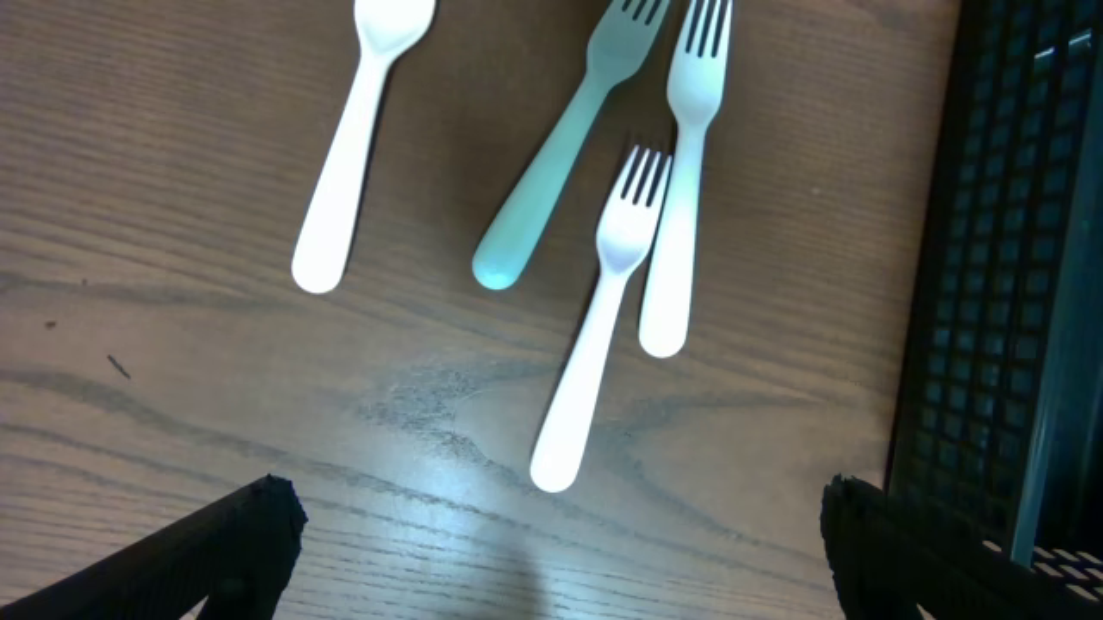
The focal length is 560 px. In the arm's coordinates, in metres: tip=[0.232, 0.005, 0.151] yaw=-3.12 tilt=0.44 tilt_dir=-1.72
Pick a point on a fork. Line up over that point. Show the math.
Fork: at (629, 217)
Where the gripper would land: (525, 376)
Error right in the picture ≈ 0.048 m
Error up in the picture ≈ 0.073 m
Picture right, in the arm's axes = (cos(yaw), sin(yaw)) = (cos(-3.12), sin(-3.12)) = (-1.000, -0.022)
Picture up, in the arm's axes = (-sin(yaw), cos(yaw)) = (0.022, -1.000)
Move = error right × picture right + error up × picture up = 0.048 × (-1.000, -0.022) + 0.073 × (0.022, -1.000) = (-0.046, -0.074) m
Target = tip + move = (0.232, 0.005) + (-0.046, -0.074) = (0.186, -0.069) m
Distance to move = √((-0.046)² + (-0.074)²) = 0.087 m
Lined up to begin with (within 0.02 m)? 0.087 ≥ 0.02, so no
